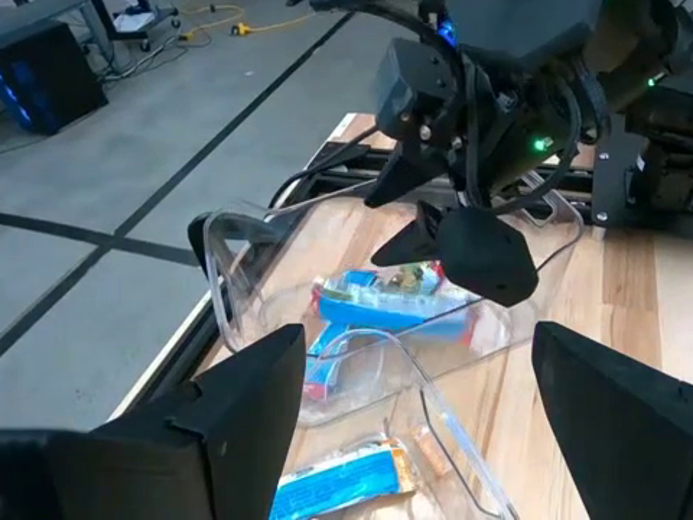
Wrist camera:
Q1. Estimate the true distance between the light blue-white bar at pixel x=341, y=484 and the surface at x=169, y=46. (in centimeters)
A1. About 399 cm

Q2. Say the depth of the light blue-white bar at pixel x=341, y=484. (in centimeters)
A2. About 29 cm

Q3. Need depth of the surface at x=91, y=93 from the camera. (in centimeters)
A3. About 295 cm

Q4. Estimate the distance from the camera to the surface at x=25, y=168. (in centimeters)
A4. About 257 cm

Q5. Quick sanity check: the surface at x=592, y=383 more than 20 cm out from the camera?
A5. No

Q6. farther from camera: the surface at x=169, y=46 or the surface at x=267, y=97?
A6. The surface at x=169, y=46

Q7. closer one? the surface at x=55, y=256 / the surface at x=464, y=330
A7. The surface at x=464, y=330

